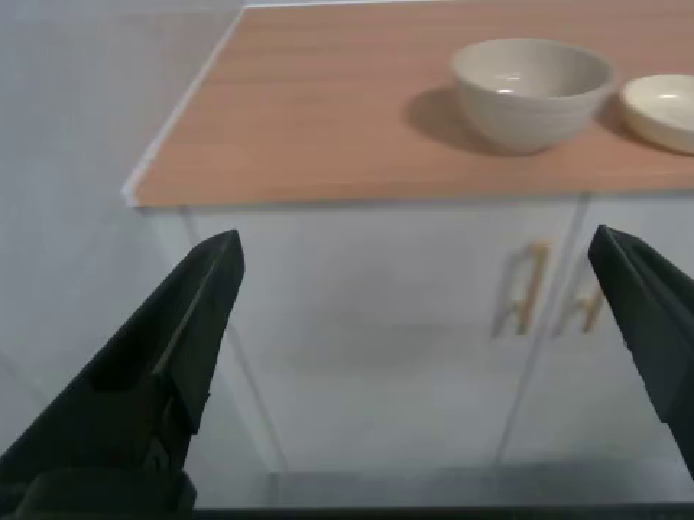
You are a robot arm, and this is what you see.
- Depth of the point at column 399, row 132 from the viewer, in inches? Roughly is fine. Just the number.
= 17
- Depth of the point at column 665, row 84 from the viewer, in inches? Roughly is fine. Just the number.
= 18
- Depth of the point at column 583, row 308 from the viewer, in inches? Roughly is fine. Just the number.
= 20
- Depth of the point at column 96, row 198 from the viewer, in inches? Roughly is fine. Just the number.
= 13
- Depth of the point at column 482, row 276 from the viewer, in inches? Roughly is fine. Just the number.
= 19
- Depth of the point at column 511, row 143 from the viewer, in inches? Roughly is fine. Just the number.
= 16
